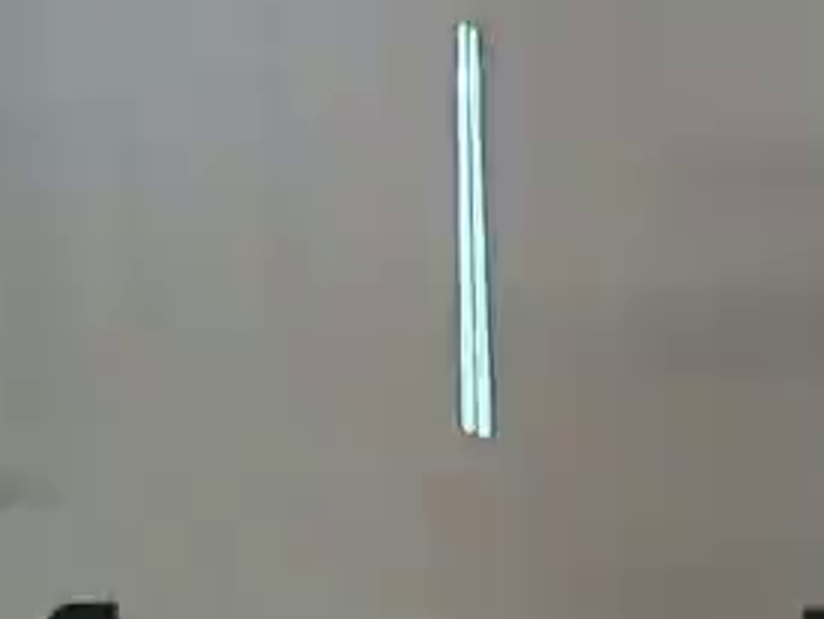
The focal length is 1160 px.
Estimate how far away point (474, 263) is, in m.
0.644
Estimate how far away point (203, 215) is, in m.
0.638
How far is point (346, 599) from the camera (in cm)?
67.1
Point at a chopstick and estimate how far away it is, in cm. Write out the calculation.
Position in the image: (471, 233)
Opposite edges: (471, 22), (476, 435)
Size in pixels = sqrt((476 - 471)**2 + (435 - 22)**2) = 413 px
True size ~ 23.1 cm
Distance from the camera = focal length * true size / size in pixels = 1160 * 23.1 / 413 = 64.9 cm
